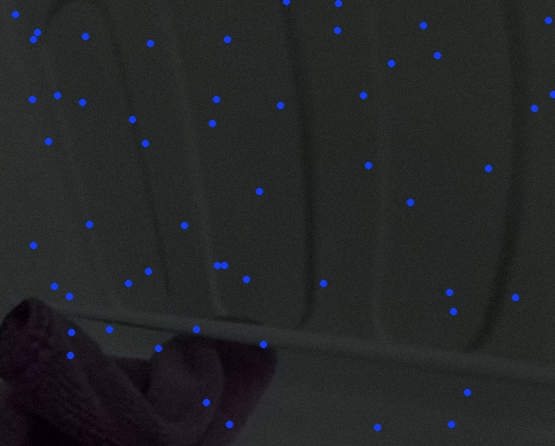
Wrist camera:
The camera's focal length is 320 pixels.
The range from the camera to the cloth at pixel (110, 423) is 6.7 cm.
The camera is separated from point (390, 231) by 10.8 cm.
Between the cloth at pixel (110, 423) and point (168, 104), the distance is 10.6 cm.
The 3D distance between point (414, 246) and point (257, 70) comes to 7.0 cm.
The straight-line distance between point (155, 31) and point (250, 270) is 9.0 cm.
